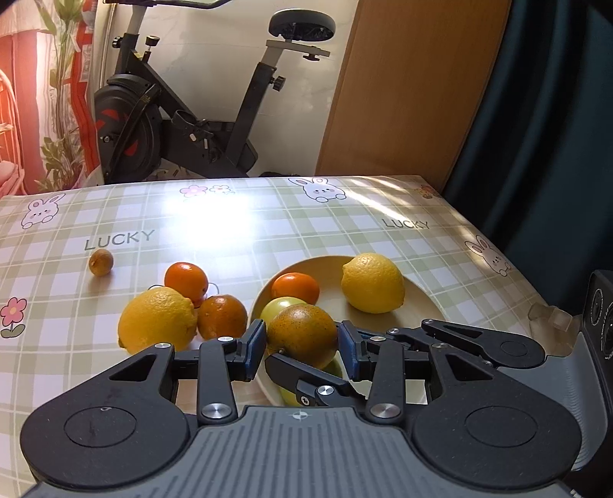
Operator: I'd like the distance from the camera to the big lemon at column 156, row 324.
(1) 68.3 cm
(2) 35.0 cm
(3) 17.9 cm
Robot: 3
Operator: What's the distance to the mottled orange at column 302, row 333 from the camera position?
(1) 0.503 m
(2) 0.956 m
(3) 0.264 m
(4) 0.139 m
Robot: 4
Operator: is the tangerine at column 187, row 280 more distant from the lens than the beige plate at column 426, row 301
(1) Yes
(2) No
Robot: 2
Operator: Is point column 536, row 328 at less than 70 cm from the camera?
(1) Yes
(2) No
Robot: 1
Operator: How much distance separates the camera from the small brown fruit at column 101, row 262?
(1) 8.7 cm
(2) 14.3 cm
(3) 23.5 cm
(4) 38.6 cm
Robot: 3
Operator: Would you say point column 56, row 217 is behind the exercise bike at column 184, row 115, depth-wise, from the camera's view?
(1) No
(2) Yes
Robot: 1
